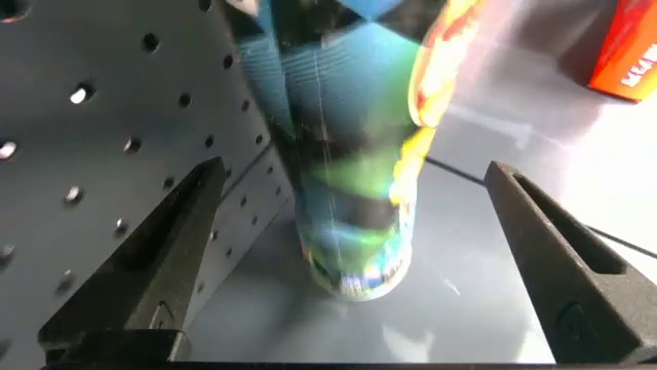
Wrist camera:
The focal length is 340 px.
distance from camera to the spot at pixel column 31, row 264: 4.2 inches
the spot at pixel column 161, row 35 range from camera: 4.2 inches
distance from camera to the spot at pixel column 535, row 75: 11.4 inches
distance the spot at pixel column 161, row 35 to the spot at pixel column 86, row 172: 2.0 inches
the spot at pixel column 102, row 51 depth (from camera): 3.8 inches
